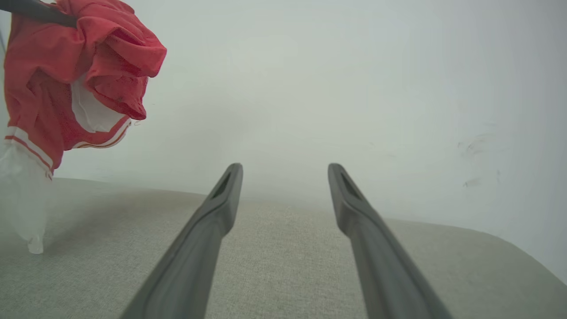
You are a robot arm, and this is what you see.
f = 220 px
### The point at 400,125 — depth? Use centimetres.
50.4cm

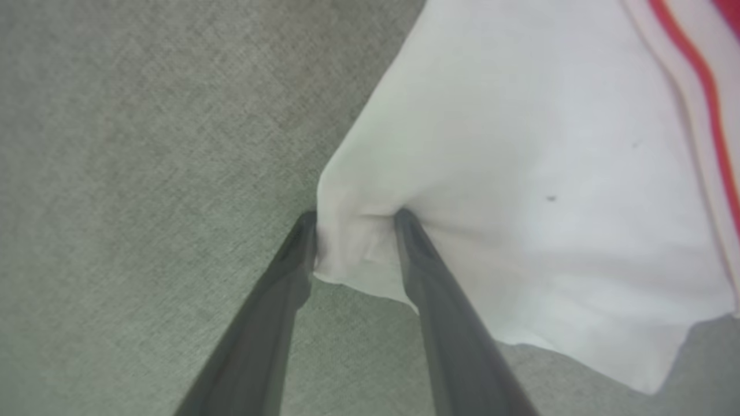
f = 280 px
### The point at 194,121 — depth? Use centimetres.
8.6cm

